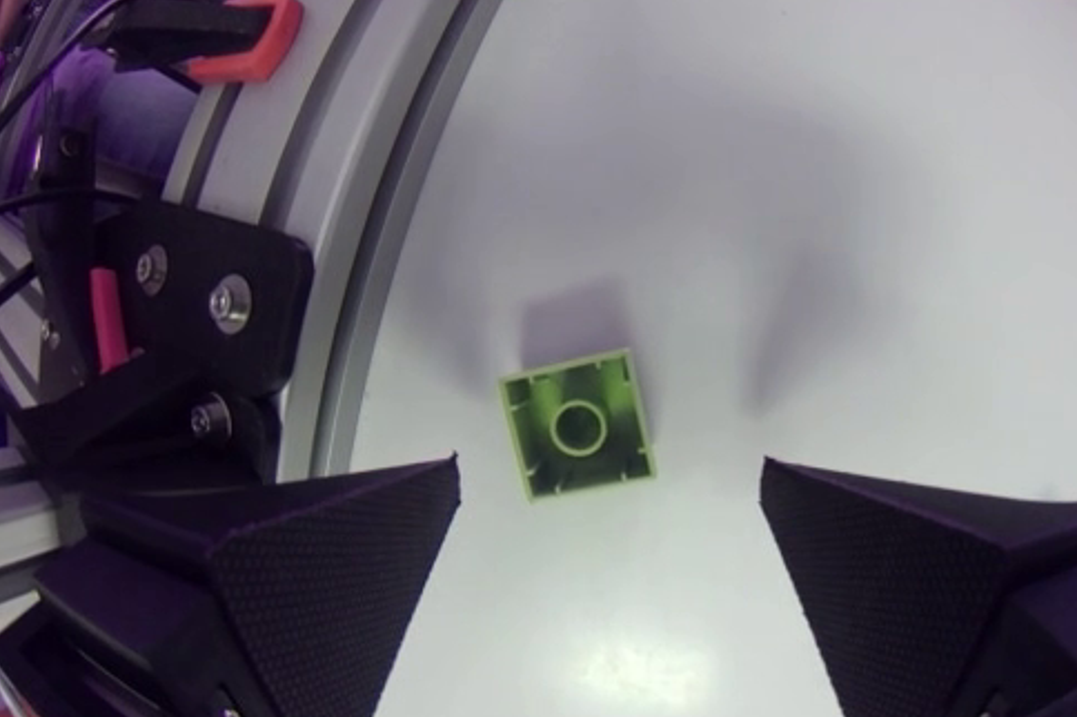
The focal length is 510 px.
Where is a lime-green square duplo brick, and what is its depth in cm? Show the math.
Pixel: (575, 410)
Edges: (513, 440), (641, 412)
Apparent size = √((641 - 513)² + (440 - 412)²) = 131 px
Real size ≈ 3.2 cm
Distance = focal length × real size / apparent size = 510 × 3.2 / 131 = 12.5 cm
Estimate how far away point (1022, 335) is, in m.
0.135
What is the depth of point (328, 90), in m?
0.106
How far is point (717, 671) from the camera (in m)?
0.138
